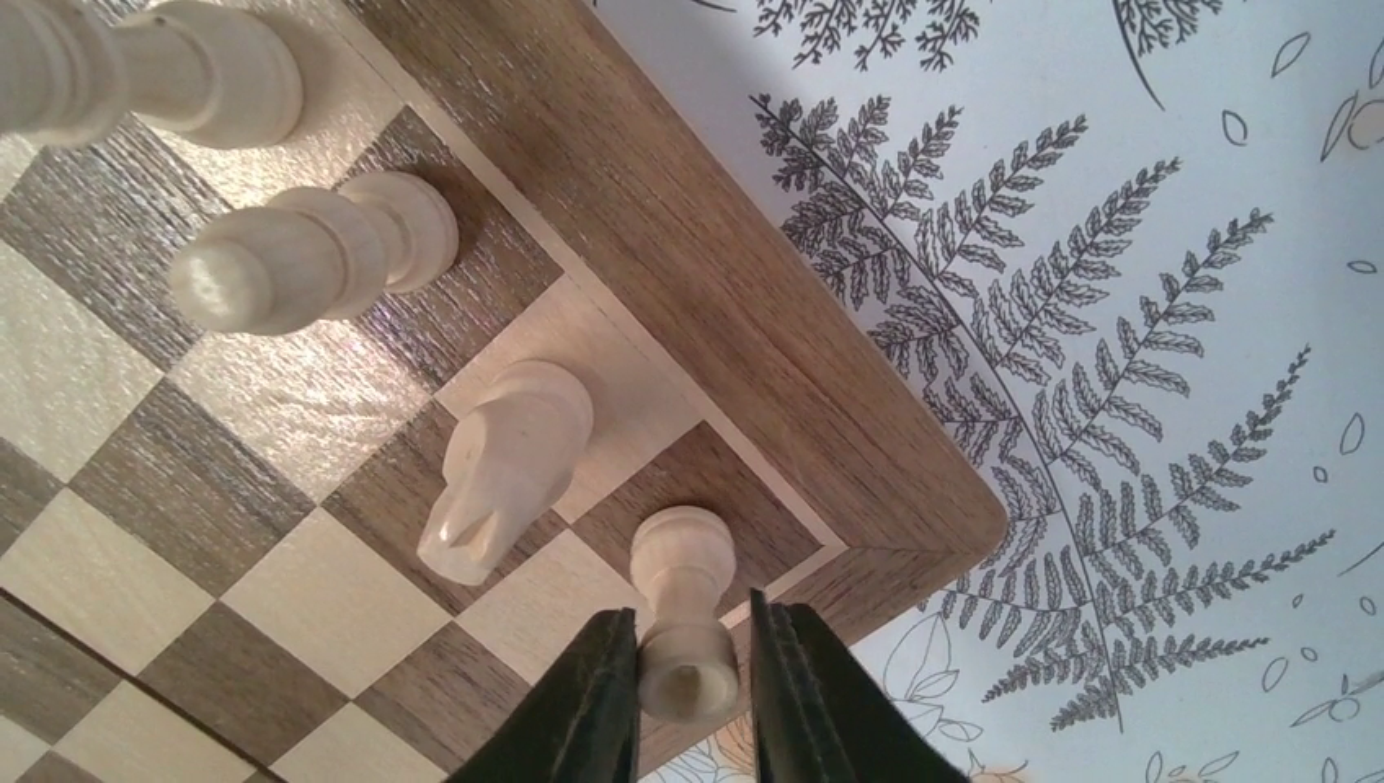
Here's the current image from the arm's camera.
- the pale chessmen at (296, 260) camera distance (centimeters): 7
